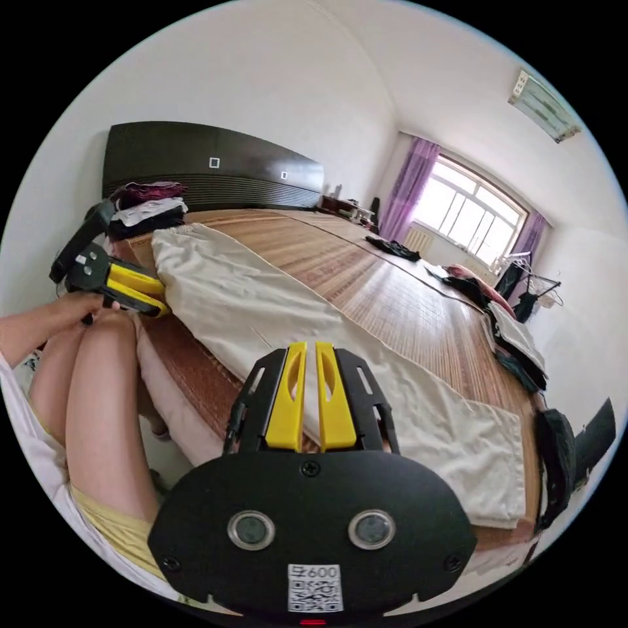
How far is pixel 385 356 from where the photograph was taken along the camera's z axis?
1.054 ft

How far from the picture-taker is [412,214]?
2.976 metres

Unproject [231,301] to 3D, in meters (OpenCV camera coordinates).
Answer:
(-0.143, -0.036, 0.300)

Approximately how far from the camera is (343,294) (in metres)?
0.468

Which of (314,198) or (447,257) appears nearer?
(314,198)

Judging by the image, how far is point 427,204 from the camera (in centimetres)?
286.5

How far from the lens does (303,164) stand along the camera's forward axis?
1337mm

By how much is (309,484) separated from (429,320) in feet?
2.003

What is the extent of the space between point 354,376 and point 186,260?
44.0 cm

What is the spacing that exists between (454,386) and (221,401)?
443 mm

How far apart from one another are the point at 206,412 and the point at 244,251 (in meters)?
0.413

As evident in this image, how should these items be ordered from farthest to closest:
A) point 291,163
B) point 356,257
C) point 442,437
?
1. point 291,163
2. point 356,257
3. point 442,437

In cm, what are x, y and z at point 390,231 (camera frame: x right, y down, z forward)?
(153.3, -180.3, 324.4)

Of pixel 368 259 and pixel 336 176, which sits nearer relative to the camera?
pixel 368 259

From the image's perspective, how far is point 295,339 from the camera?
0.957 ft

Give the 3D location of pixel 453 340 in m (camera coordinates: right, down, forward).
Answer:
(0.429, 0.057, 0.475)

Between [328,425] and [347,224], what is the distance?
163.1 cm

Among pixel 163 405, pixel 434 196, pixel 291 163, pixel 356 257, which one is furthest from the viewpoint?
pixel 434 196

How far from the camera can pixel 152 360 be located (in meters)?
0.185

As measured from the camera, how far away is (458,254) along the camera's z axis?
2.850m

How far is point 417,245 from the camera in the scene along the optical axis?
3.190 m

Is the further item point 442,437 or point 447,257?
point 447,257

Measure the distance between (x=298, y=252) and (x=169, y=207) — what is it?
0.509m
